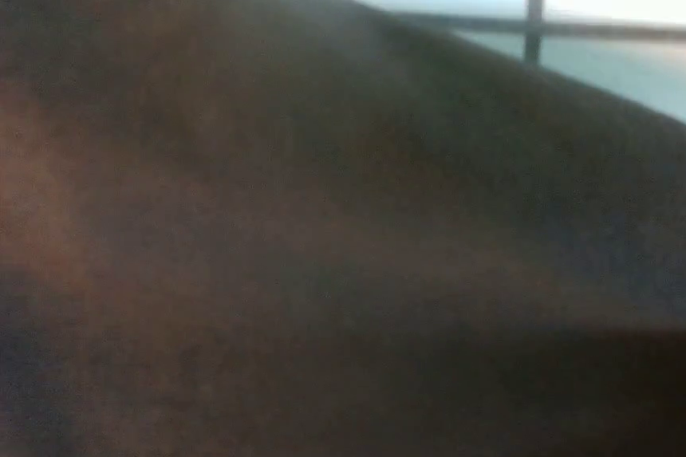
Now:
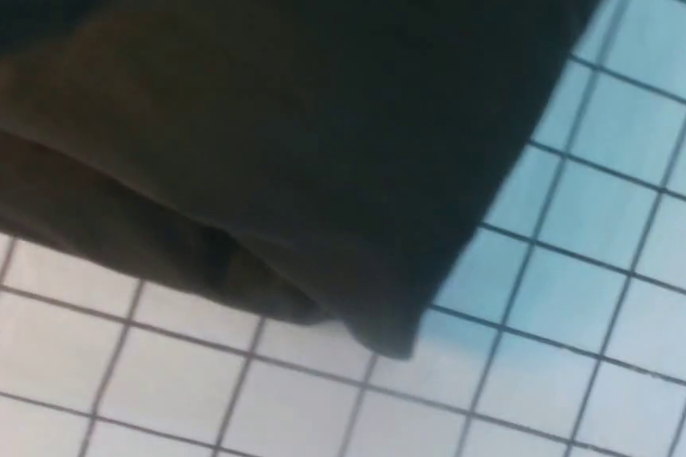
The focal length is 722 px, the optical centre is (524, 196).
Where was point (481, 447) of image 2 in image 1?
out of view
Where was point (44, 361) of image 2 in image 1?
out of view
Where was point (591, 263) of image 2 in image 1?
out of view
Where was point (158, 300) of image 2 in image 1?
out of view
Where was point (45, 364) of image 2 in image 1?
out of view
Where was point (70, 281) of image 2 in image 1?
out of view
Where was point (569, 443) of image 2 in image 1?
out of view
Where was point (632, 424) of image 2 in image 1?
out of view
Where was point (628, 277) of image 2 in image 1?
out of view
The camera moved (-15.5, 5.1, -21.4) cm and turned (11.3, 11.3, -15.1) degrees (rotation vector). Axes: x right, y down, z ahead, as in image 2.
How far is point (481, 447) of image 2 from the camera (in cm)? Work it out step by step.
In image 1: out of view, so can't triangulate
Depth by eye ≈ 31.7 cm
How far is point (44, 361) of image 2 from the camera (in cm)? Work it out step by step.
In image 1: out of view, so can't triangulate
Depth by eye ≈ 28.1 cm
